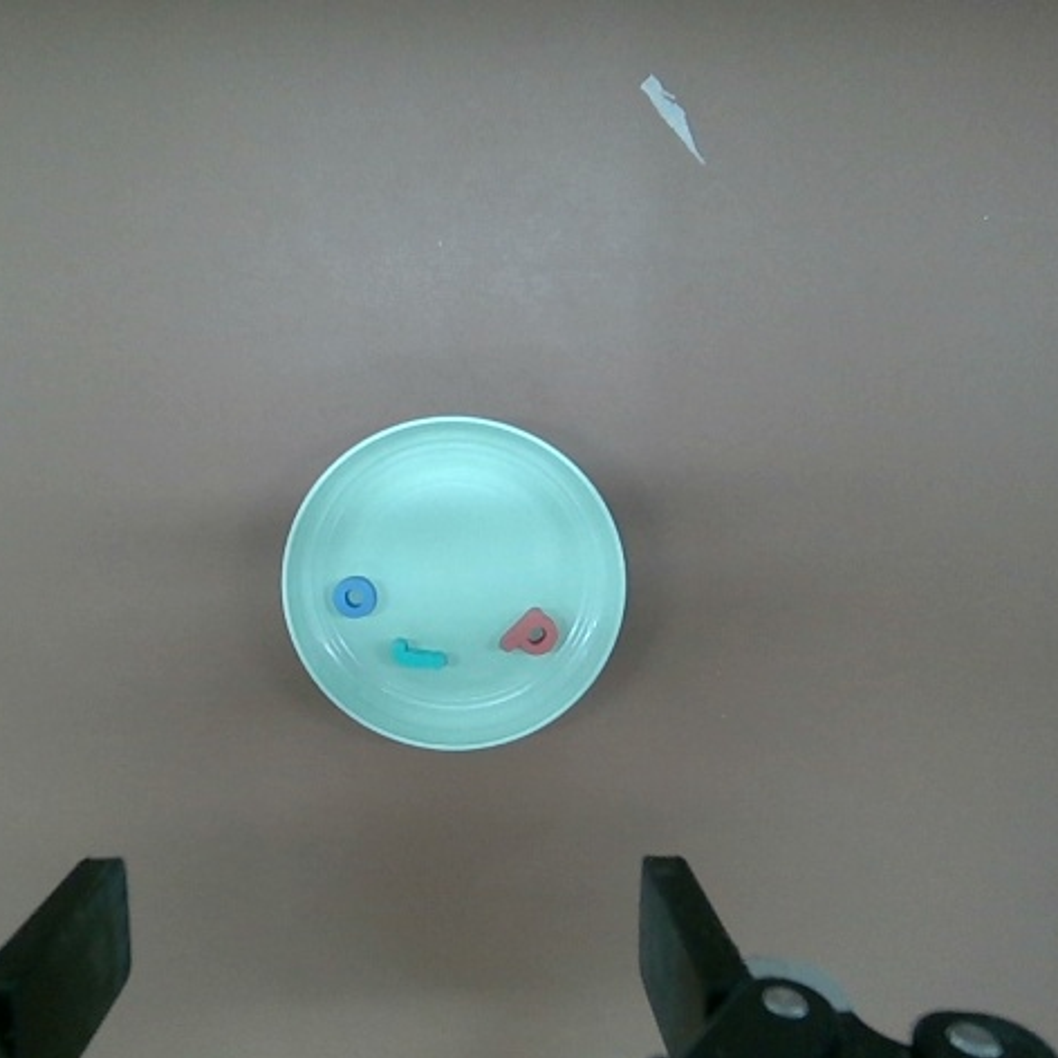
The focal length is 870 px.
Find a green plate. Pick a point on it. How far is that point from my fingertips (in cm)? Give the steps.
Where the fingertips would meet: at (387, 876), depth ≈ 16.4 cm
Green plate: at (471, 527), depth ≈ 51.4 cm
Forward = object depth - fingertip depth = 51.4 - 16.4 = 35.0 cm
Right of the fingertips ≈ 2.8 cm
Down from the fingertips ≈ -7.4 cm
Total distance = sqrt(forward^2 + right^2 + down^2) = sqrt(35.0^2 + 2.8^2 + (-7.4)^2) = 35.9 cm
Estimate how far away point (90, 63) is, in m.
0.472
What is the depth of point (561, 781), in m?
0.550
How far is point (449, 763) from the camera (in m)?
0.549
